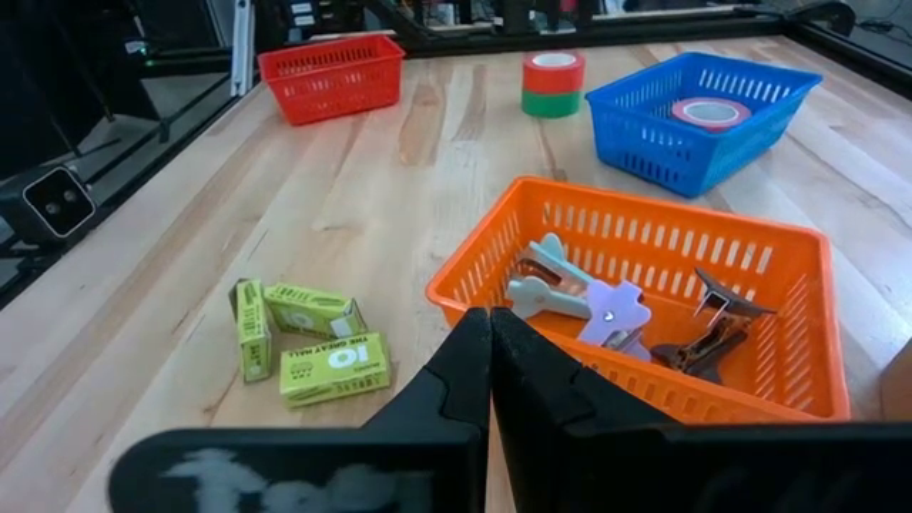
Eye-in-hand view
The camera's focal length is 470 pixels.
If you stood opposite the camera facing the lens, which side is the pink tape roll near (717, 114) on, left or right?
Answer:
Left
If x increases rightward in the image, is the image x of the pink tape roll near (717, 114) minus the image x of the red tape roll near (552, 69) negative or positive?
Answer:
Positive
